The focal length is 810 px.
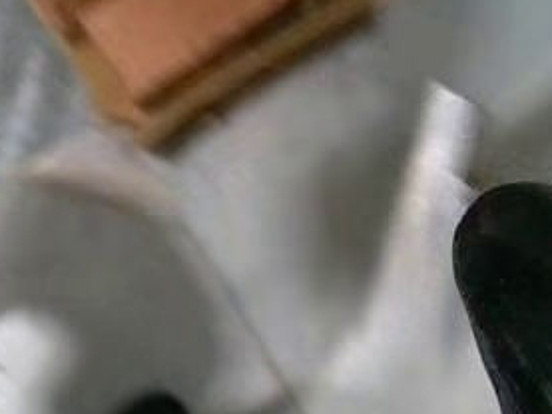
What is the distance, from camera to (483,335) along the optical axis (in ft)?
0.330

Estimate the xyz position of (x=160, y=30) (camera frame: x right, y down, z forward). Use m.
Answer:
(-0.094, -0.144, 0.649)

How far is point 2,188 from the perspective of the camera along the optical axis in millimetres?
679

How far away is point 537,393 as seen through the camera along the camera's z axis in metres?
0.089

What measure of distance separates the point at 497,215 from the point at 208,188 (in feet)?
1.974

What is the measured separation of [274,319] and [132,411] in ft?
0.454

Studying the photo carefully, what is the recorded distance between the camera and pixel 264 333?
26.84 inches

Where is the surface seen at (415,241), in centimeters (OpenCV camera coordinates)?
(11.3, 2.9, 70.8)

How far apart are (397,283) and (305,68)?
0.199m

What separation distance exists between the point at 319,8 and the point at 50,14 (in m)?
0.228

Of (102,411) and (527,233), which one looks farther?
(102,411)

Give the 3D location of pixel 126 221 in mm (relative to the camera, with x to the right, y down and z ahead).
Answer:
(-128, 13, 684)

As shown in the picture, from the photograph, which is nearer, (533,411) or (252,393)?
(533,411)

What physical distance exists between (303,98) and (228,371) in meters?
0.242

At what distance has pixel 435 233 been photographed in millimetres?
711

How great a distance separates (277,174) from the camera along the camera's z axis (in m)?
0.703

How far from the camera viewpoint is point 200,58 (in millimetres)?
651

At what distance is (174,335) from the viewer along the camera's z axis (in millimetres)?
673

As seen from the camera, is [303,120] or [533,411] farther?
[303,120]

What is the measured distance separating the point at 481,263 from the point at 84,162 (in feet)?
2.036

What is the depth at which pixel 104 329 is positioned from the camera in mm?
667
